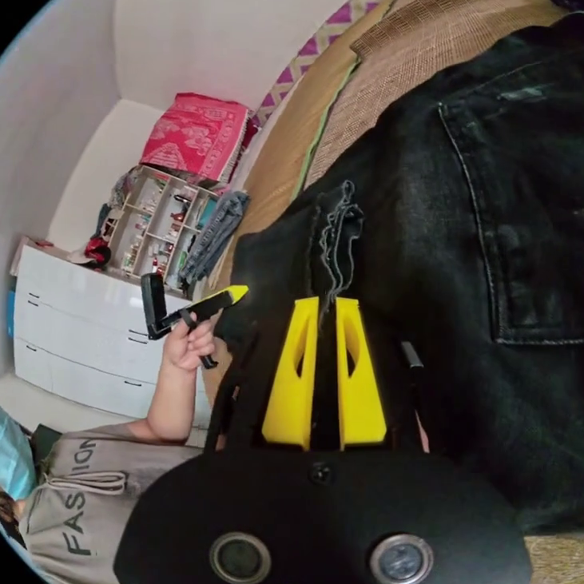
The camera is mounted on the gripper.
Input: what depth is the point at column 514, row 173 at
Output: approx. 7.7 centimeters
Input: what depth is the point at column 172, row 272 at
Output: approx. 251.7 centimeters
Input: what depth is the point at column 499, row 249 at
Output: approx. 7.9 centimeters
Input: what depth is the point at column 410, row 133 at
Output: approx. 15.0 centimeters
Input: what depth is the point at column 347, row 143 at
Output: approx. 29.0 centimeters
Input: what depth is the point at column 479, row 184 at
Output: approx. 9.5 centimeters
